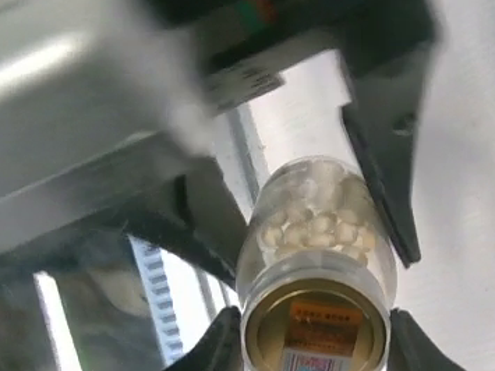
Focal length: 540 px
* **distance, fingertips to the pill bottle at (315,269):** 20 mm
